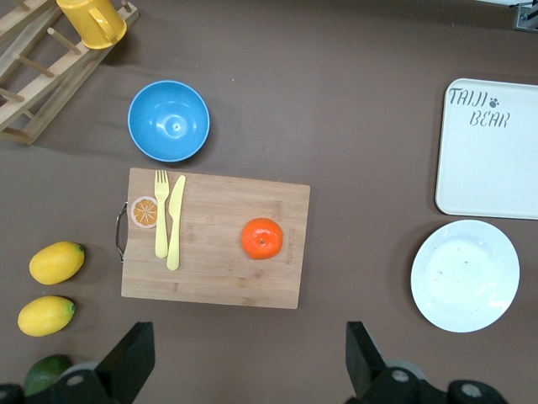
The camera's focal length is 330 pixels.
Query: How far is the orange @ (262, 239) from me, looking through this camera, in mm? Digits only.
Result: 548
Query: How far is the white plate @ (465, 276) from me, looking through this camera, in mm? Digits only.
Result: 659
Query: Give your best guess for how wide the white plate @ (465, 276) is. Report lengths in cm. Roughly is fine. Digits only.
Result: 23
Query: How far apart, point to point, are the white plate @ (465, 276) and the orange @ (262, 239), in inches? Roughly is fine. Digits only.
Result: 17
